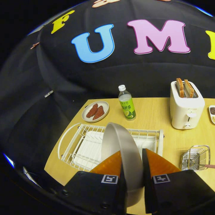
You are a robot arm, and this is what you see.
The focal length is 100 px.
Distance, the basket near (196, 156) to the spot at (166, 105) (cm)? approximately 37.6 cm
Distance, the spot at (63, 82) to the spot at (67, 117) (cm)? approximately 44.2 cm
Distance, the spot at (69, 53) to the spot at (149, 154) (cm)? approximately 85.4 cm
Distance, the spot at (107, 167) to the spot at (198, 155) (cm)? approximately 36.0 cm
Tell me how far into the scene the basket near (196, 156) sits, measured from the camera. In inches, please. approximately 7.7 in
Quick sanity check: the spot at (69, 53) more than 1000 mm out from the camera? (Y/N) N
